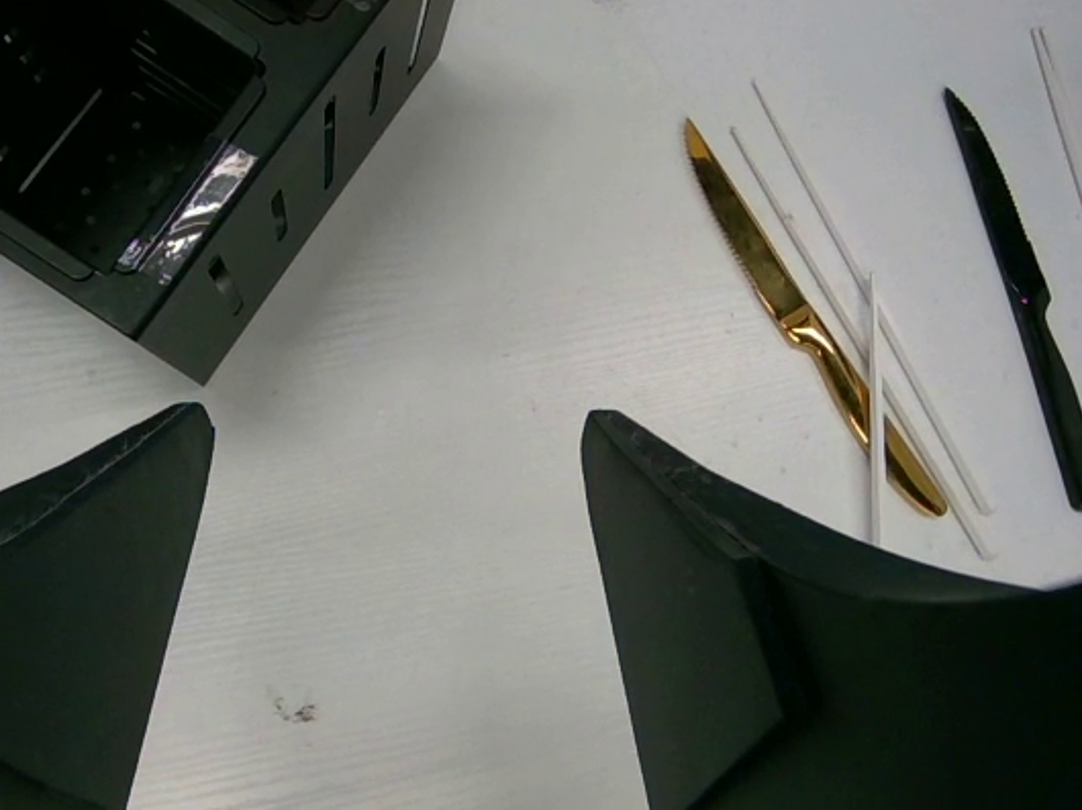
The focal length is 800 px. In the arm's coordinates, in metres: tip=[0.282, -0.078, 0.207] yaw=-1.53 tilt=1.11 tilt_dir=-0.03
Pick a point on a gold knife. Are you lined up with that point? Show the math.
Gold knife: pixel (797, 319)
Going straight down, the gripper lands at: (348, 471)
Offset right in the image ≈ 0.206 m
Offset up in the image ≈ 0.071 m
Image right, in the arm's axes = (cos(yaw), sin(yaw)) = (cos(-1.53), sin(-1.53)) = (0.041, -0.999)
Image up, in the arm's axes = (-sin(yaw), cos(yaw)) = (0.999, 0.041)
Move = offset right × image right + offset up × image up = 0.206 × (0.041, -0.999) + 0.071 × (0.999, 0.041) = (0.079, -0.203) m
New position = tip + move = (0.282, -0.078) + (0.079, -0.203) = (0.361, -0.281) m
Distance to move = √(0.079² + (-0.203)²) = 0.218 m
Lined up (within 0.02 m)? 0.218 ≥ 0.02, so no
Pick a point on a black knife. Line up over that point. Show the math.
Black knife: pixel (1025, 280)
Going straight down, the gripper lands at: (348, 471)
Offset right in the image ≈ 0.328 m
Offset up in the image ≈ 0.094 m
Image right, in the arm's axes = (cos(yaw), sin(yaw)) = (cos(-1.53), sin(-1.53)) = (0.041, -0.999)
Image up, in the arm's axes = (-sin(yaw), cos(yaw)) = (0.999, 0.041)
Move = offset right × image right + offset up × image up = 0.328 × (0.041, -0.999) + 0.094 × (0.999, 0.041) = (0.107, -0.324) m
New position = tip + move = (0.282, -0.078) + (0.107, -0.324) = (0.389, -0.402) m
Distance to move = √(0.107² + (-0.324)²) = 0.341 m
Lined up to begin with (within 0.02 m)? 0.341 ≥ 0.02, so no
